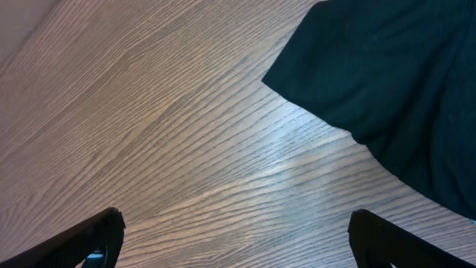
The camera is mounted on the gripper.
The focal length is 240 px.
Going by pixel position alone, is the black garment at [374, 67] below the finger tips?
No.
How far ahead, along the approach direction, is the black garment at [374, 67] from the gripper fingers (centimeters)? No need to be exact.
Something like 14 centimeters.
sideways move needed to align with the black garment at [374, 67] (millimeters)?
Looks like 121 millimeters right.
